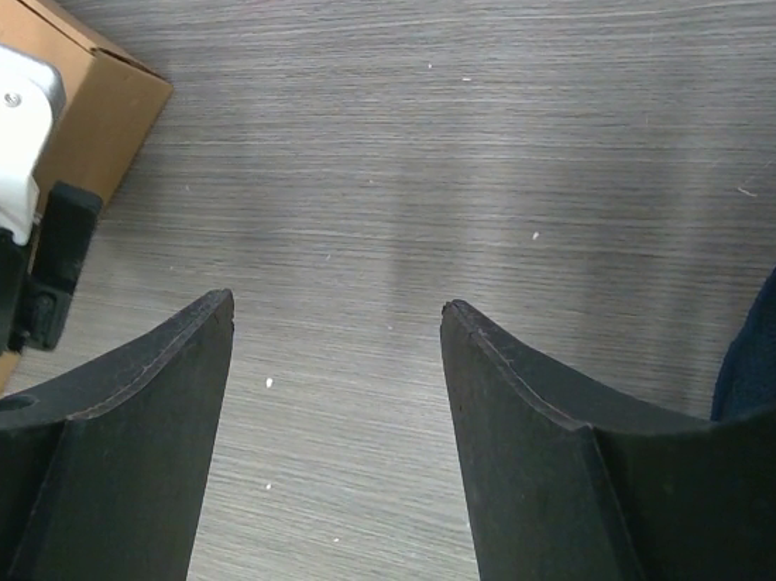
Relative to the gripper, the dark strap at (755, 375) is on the right.
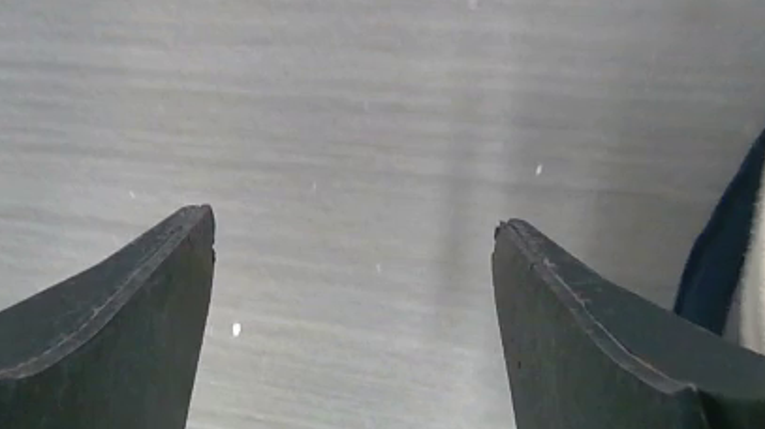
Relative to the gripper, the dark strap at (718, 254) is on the right.
